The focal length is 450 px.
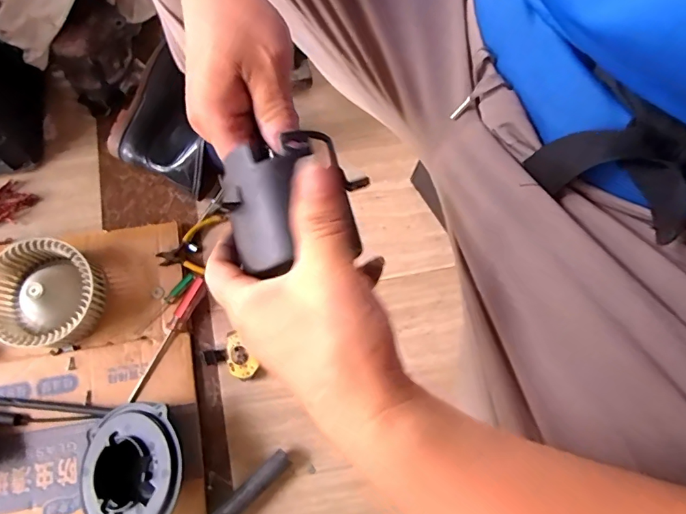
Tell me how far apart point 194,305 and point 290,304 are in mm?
474

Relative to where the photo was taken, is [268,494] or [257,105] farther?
[268,494]

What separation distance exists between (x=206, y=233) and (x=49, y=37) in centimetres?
34.2

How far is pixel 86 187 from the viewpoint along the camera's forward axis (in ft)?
2.345

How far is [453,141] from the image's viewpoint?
0.354 meters

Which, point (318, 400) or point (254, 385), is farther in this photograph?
point (254, 385)

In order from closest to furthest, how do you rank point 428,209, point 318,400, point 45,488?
point 318,400 < point 45,488 < point 428,209

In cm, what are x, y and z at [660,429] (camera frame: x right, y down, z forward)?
(16.1, 8.8, 24.8)

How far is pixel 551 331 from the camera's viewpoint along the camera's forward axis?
0.898ft

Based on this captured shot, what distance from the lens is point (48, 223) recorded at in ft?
2.228

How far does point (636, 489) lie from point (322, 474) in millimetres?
502

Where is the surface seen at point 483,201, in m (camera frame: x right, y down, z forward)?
(0.097, -0.039, 0.328)

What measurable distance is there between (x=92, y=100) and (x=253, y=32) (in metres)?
0.613

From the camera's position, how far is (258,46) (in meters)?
0.248

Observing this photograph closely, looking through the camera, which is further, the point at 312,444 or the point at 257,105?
the point at 312,444

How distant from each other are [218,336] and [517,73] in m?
0.508

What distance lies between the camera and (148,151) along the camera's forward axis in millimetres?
670

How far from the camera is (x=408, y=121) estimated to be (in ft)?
1.236

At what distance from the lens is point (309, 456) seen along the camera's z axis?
618 mm

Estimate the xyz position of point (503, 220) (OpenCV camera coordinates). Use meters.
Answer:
(0.107, -0.025, 0.315)

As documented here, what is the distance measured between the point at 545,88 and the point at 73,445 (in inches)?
26.38

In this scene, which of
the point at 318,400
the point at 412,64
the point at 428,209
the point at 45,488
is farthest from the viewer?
the point at 428,209

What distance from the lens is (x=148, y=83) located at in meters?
0.678
